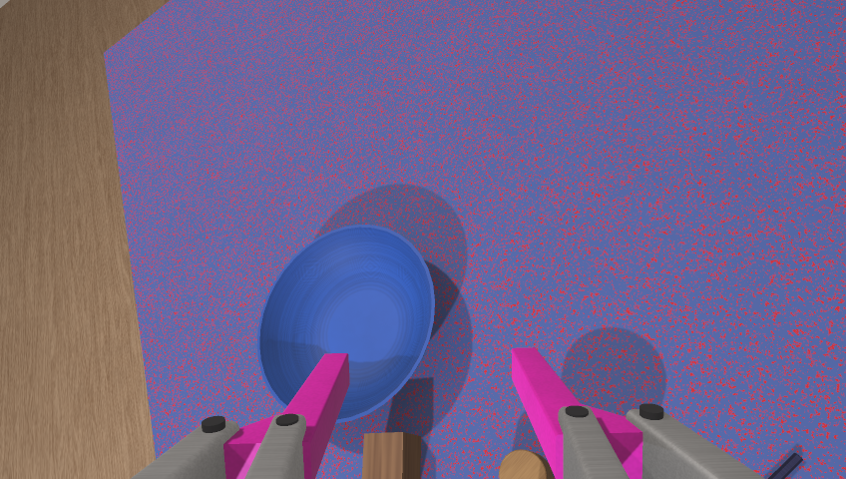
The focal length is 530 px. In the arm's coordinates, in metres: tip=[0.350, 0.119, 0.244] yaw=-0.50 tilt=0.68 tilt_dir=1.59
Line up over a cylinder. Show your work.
Cylinder: pixel (525, 466)
Spot straight below the gripper: (577, 444)
Error right in the picture ≈ -0.035 m
Error up in the picture ≈ -0.015 m
Picture right, in the arm's axes = (cos(yaw), sin(yaw)) = (cos(-0.50), sin(-0.50)) = (0.878, -0.479)
Picture up, in the arm's axes = (-sin(yaw), cos(yaw)) = (0.479, 0.878)
Move = error right * picture right + error up * picture up = -0.035 * (0.878, -0.479) + (-0.015) * (0.479, 0.878) = (-0.038, 0.004) m
New position = tip + move = (0.350, 0.119) + (-0.038, 0.004) = (0.312, 0.123) m
Distance to move = sqrt((-0.038)^2 + 0.004^2) = 0.038 m
Lined up already (within 0.02 m)? 0.038 >= 0.02, so no
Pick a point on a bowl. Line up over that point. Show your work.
Bowl: pixel (349, 312)
Spot straight below the gripper: (577, 444)
Error right in the picture ≈ -0.198 m
Error up in the picture ≈ 0.133 m
Picture right, in the arm's axes = (cos(yaw), sin(yaw)) = (cos(-0.50), sin(-0.50)) = (0.878, -0.479)
Picture up, in the arm's axes = (-sin(yaw), cos(yaw)) = (0.479, 0.878)
Move = error right * picture right + error up * picture up = -0.198 * (0.878, -0.479) + 0.133 * (0.479, 0.878) = (-0.110, 0.212) m
New position = tip + move = (0.350, 0.119) + (-0.110, 0.212) = (0.240, 0.331) m
Distance to move = sqrt((-0.110)^2 + 0.212^2) = 0.239 m
Lined up already (within 0.02 m)? 0.239 >= 0.02, so no
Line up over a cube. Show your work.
Cube: pixel (391, 456)
Spot straight below the gripper: (577, 444)
Error right in the picture ≈ -0.138 m
Error up in the picture ≈ -0.002 m
Picture right, in the arm's axes = (cos(yaw), sin(yaw)) = (cos(-0.50), sin(-0.50)) = (0.878, -0.479)
Picture up, in the arm's axes = (-sin(yaw), cos(yaw)) = (0.479, 0.878)
Move = error right * picture right + error up * picture up = -0.138 * (0.878, -0.479) + (-0.002) * (0.479, 0.878) = (-0.122, 0.064) m
New position = tip + move = (0.350, 0.119) + (-0.122, 0.064) = (0.228, 0.183) m
Distance to move = sqrt((-0.122)^2 + 0.064^2) = 0.138 m
Lined up already (within 0.02 m)? 0.138 >= 0.02, so no
